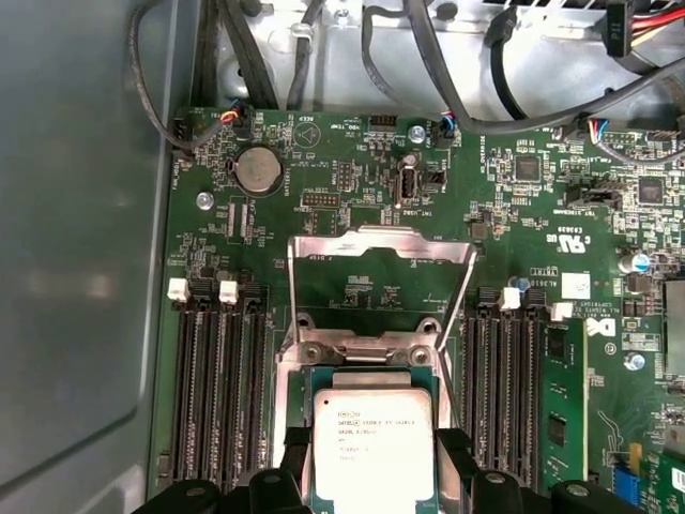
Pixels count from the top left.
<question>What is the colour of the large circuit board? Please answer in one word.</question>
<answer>Green</answer>
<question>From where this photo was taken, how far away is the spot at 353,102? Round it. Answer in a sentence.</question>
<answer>It's roughly 0.21 m from the lens.</answer>
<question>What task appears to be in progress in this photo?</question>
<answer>Installing or removing a computer processor</answer>
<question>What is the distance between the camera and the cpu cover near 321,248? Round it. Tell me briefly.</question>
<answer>0.14 m or so.</answer>
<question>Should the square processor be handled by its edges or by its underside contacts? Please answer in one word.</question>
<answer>Edges</answer>
